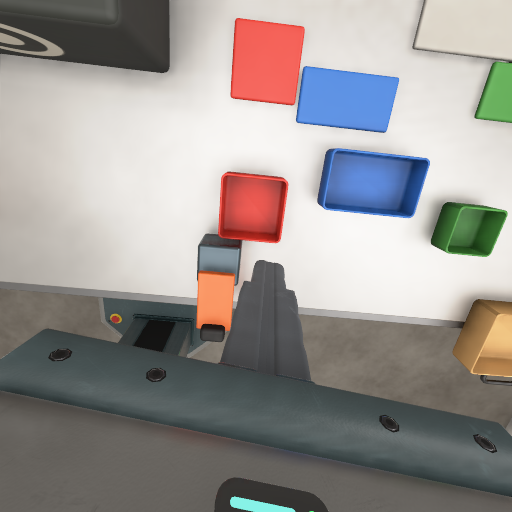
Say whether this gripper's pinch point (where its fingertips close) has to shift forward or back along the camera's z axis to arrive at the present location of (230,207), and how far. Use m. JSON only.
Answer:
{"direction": "forward", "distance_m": 0.206}

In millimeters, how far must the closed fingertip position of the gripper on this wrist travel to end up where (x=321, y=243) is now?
251

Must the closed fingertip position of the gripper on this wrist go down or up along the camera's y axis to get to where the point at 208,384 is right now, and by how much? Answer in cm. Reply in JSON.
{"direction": "down", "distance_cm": 1.6}

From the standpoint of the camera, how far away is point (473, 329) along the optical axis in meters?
0.47

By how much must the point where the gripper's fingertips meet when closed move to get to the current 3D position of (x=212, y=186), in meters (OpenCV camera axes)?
(-0.072, -0.118, 0.198)

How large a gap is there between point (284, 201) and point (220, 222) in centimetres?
9.3

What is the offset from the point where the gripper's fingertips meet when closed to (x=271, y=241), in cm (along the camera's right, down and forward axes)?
(1.4, -3.6, 18.6)

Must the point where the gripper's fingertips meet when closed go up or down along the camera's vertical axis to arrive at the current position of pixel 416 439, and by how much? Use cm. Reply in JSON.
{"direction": "down", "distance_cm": 2.8}

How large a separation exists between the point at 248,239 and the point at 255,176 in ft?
0.29

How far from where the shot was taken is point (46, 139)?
38.2 centimetres

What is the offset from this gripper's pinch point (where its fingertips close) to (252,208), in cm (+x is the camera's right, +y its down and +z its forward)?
(-1.4, -8.7, 20.6)

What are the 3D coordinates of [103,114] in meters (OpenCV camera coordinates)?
(-0.206, -0.191, 0.371)

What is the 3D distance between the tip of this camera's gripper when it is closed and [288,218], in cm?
23.1

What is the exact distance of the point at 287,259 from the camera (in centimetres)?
44.6

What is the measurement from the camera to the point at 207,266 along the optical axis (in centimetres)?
38.5

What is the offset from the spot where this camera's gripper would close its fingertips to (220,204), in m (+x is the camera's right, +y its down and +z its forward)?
(-0.057, -0.086, 0.167)

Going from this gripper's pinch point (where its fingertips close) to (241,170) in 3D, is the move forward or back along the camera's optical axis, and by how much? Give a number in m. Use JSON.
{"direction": "forward", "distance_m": 0.190}

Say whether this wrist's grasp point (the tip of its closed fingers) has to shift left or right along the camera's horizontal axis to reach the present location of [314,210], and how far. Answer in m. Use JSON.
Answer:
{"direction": "right", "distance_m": 0.081}

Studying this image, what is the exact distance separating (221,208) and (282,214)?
0.08 m

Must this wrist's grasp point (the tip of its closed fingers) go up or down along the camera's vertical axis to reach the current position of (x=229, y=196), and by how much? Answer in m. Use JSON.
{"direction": "up", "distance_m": 0.104}
